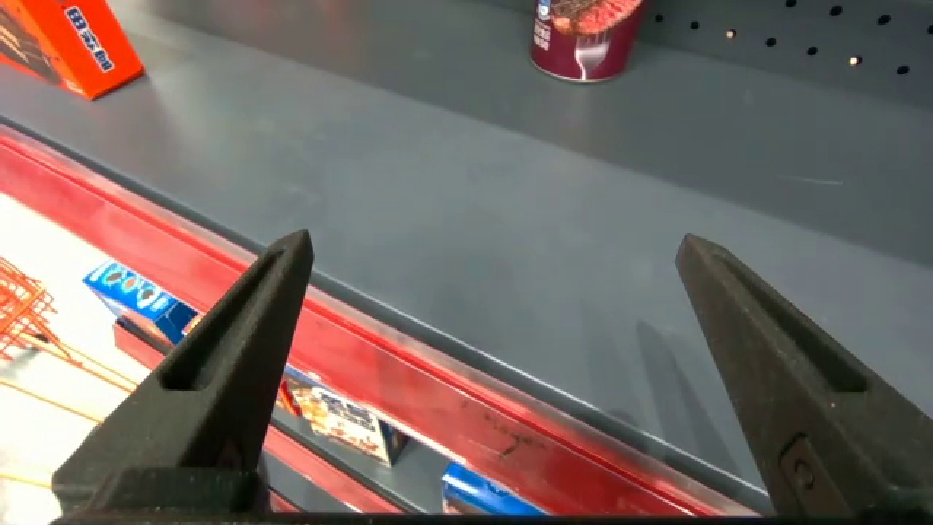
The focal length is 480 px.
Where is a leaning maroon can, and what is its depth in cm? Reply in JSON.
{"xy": [583, 35], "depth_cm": 33.6}
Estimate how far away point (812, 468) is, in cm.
7.7
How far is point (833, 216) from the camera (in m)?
0.259
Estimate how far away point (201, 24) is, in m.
0.415
